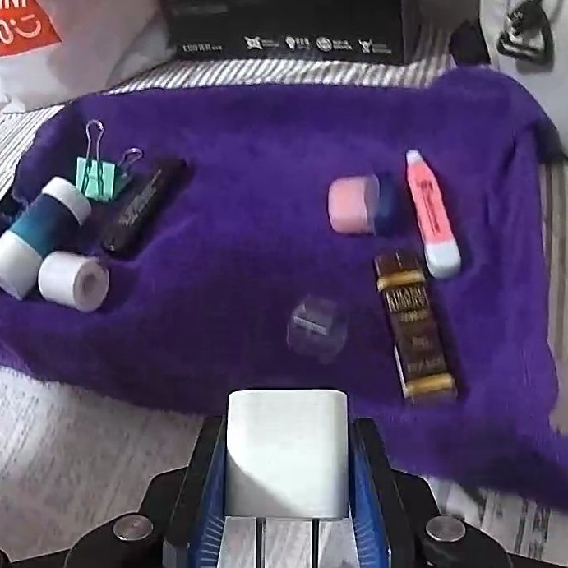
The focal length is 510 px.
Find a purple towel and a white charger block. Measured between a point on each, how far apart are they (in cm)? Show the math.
Purple towel: at (190, 328), depth ~ 25.2 cm
White charger block: at (286, 440), depth ~ 10.4 cm
Difference across the image ~ 5.2 cm
Depth difference = 25.2 - 10.4 = 14.8 cm
Distance = sqrt(difference across the image**2 + depth difference**2) = sqrt(5.2**2 + 14.8**2) = 15.7 cm
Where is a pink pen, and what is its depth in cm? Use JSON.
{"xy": [432, 217], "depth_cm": 25.0}
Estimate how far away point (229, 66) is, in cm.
40.9
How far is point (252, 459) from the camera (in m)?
0.10
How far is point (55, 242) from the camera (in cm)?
28.5
